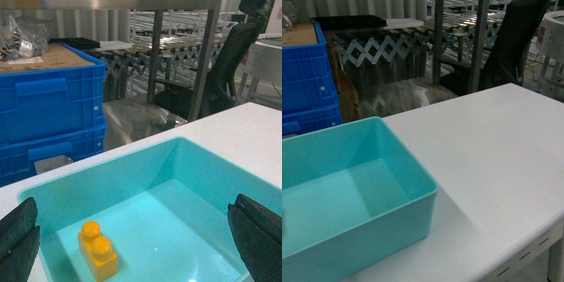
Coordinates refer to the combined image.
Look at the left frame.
- What's the remaining forward stroke to the orange-yellow brick at (97,252)? No need to be exact.
- Approximately 113 mm.
- What's the remaining forward stroke to the blue box at (99,167)? No need to be exact.
- Approximately 239 mm.
- To get my fingers lined up with the blue box at (99,167), which way and how far do I move sideways? No need to be exact.
- 34 mm to the left.
